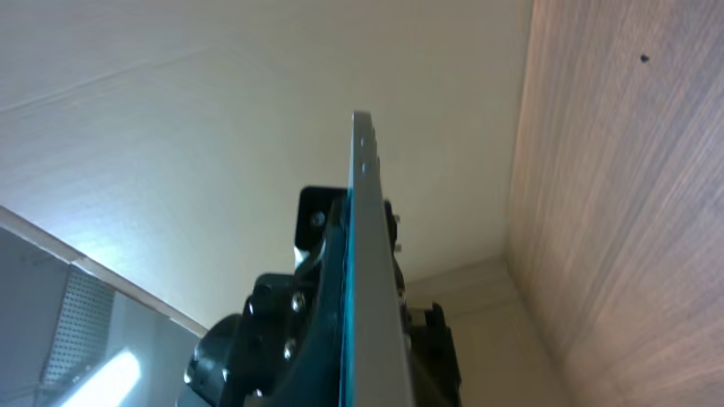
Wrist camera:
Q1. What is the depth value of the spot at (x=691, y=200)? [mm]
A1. About 290mm

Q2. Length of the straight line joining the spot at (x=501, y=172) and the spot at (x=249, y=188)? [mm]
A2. About 438mm

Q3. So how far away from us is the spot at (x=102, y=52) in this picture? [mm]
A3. About 373mm

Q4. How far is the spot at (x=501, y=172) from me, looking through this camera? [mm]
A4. About 661mm

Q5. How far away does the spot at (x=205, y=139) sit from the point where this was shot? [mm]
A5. About 480mm

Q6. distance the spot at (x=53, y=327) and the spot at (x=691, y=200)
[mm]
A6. About 2675mm

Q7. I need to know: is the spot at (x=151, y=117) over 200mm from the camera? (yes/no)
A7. Yes

